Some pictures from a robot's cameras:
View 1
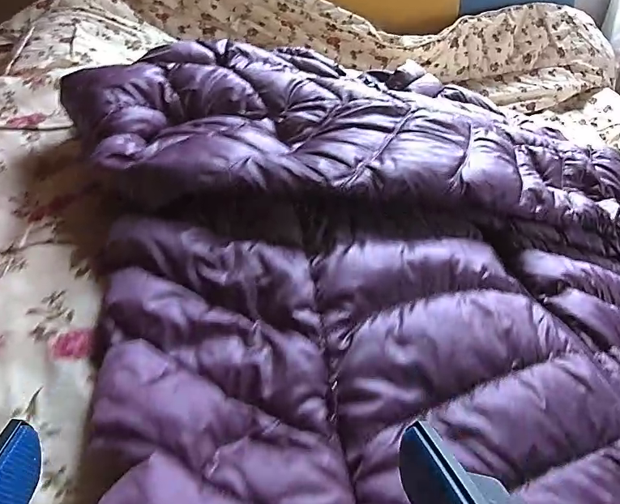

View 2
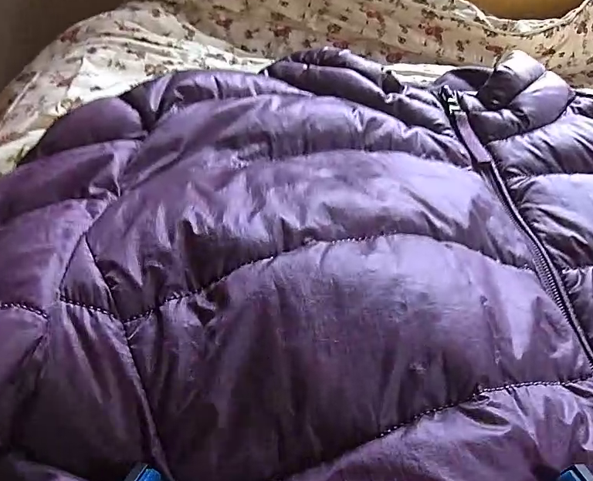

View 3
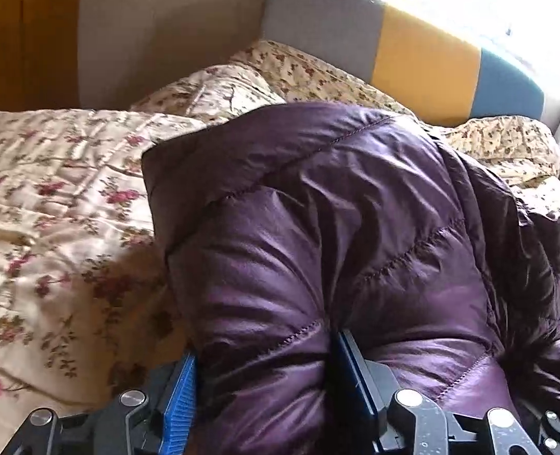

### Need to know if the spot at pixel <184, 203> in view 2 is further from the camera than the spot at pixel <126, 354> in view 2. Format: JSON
{"value": true}

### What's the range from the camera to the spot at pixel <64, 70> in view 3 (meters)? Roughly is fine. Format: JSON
{"value_m": 1.24}

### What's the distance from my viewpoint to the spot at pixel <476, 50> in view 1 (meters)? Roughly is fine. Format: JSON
{"value_m": 1.01}

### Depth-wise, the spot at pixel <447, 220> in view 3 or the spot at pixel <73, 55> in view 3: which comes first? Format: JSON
{"value": "spot at pixel <447, 220> in view 3"}

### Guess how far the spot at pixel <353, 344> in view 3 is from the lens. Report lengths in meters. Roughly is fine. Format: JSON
{"value_m": 0.10}

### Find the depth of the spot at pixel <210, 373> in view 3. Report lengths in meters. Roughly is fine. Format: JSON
{"value_m": 0.09}

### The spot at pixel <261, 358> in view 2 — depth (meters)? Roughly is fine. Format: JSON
{"value_m": 0.10}

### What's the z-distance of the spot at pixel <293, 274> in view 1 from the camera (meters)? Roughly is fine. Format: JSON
{"value_m": 0.22}

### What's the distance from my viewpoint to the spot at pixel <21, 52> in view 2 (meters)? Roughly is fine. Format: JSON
{"value_m": 1.07}

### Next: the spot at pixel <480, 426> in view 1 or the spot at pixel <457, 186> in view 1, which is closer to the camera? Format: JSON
{"value": "spot at pixel <480, 426> in view 1"}

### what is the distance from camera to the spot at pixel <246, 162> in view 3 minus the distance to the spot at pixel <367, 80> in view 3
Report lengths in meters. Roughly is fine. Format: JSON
{"value_m": -0.78}

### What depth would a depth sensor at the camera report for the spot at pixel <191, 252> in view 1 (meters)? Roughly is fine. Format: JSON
{"value_m": 0.21}

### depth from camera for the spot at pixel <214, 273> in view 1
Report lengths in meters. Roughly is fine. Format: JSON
{"value_m": 0.21}

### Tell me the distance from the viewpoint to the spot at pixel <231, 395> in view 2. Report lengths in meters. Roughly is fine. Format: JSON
{"value_m": 0.10}

